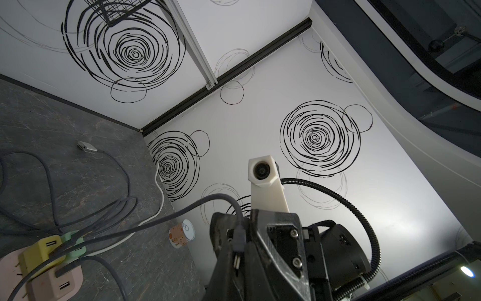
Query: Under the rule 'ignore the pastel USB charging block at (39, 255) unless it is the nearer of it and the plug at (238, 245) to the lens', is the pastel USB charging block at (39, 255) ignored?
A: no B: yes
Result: B
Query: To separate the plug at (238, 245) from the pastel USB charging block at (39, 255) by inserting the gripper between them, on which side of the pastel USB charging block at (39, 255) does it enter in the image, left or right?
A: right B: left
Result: A
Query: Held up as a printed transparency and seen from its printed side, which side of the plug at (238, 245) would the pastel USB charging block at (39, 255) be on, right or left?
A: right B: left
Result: B
